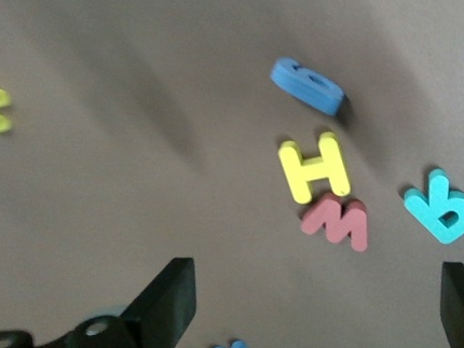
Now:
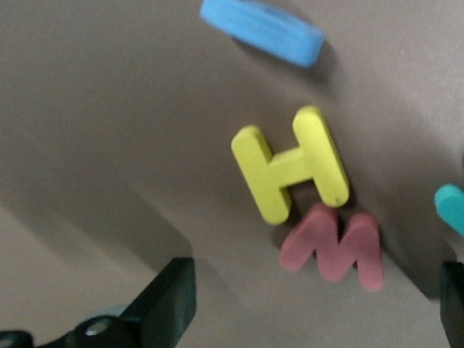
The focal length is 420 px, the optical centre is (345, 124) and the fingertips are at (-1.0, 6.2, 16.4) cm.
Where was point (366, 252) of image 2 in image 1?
[358, 227]
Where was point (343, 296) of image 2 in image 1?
[340, 253]
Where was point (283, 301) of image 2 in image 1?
[300, 253]
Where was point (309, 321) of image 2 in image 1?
[315, 268]
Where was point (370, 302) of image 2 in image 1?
[357, 258]
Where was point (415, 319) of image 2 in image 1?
[387, 273]
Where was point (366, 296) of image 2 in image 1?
[355, 254]
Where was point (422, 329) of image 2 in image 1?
[390, 280]
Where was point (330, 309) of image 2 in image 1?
[331, 261]
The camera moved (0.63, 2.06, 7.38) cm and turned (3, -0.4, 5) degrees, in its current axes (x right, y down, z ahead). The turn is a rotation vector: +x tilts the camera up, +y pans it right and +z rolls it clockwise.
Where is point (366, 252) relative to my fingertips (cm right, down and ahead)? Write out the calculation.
Match in image 1: (358, 227)
Lens distortion: small
Corrected for the turn = (358, 227) rotated by (-3, 0.4, -5) degrees = (371, 249)
Disparity in x = 371 - 366 = 5 px, too small to triangulate
Estimated depth ≈ 13.2 cm
Right of the camera = (x - centre x) × depth / focal length = (366 - 345) × 13.2 / 420 = 0.7 cm
Down from the camera = (y - centre y) × depth / focal length = (252 - 124) × 13.2 / 420 = 4.0 cm
Offset = (right, down, depth) - fingertips = (0.7, 4.0, 13.2) - (-1.0, 6.2, 16.4) = (1.7, -2.2, -3.2) cm
Would the fingertips close on that exact spot? no
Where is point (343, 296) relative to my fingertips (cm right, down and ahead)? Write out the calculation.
Match in image 1: (340, 253)
Lens distortion: small
Corrected for the turn = (340, 253) rotated by (-3, 0.4, -5) degrees = (355, 277)
Disparity in y = 277 - 296 = -19 px
Pixels from centre = 277 - 124 = 153 px
Depth = (focal length × move down - pixels from centre × move ahead) / disparity = (420 × 2.06 - 153 × 7.38) / (-19) = (865.2 - 1129.14) / (-19) = -263.94 / (-19) = 13.9 cm
Right of the camera = (x - centre x) × depth / focal length = (343 - 345) × 13.9 / 420 = -0.1 cm
Down from the camera = (y - centre y) × depth / focal length = (296 - 124) × 13.9 / 420 = 5.7 cm
Offset = (right, down, depth) - fingertips = (-0.1, 5.7, 13.9) - (-1.0, 6.2, 16.4) = (0.9, -0.5, -2.5) cm
Would the fingertips close on that exact spot? yes
